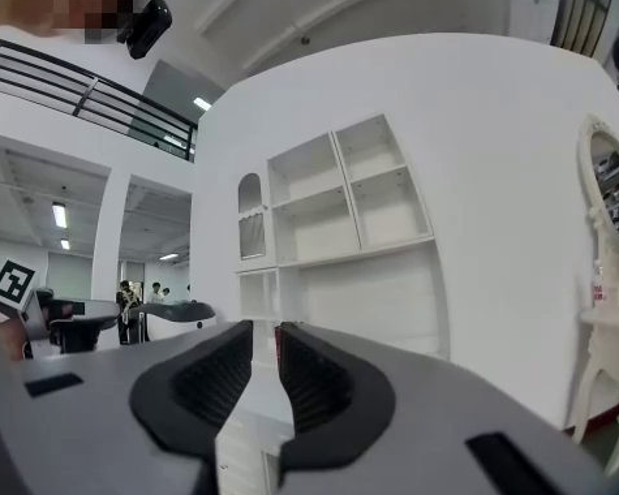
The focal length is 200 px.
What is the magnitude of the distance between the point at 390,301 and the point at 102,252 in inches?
85.80

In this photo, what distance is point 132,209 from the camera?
2.135 meters

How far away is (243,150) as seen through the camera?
1.633m

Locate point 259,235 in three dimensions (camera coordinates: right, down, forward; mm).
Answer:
(-260, -65, 1013)

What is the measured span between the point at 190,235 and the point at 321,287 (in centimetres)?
156.6

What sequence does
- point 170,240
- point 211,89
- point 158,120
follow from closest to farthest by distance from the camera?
point 158,120 < point 211,89 < point 170,240

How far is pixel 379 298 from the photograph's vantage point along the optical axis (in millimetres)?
1021

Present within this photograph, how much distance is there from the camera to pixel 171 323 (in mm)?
1049

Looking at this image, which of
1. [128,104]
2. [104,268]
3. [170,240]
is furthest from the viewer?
[170,240]

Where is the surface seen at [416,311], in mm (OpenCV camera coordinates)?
(530, 317, 930)

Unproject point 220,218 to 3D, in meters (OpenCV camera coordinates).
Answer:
(-0.802, -0.264, 1.649)

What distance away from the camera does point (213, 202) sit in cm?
174.5

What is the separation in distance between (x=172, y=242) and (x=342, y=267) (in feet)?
15.107

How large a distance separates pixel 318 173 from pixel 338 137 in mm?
281

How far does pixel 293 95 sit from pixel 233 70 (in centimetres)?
341.2

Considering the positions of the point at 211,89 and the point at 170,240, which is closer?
the point at 211,89

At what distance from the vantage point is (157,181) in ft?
5.481

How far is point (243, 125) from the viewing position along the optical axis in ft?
5.586

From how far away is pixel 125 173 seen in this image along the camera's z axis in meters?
1.350

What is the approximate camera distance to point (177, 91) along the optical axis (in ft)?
8.395

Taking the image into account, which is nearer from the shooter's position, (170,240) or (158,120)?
(158,120)

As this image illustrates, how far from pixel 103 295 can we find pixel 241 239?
1.398 meters

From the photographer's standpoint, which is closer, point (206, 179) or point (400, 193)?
point (400, 193)
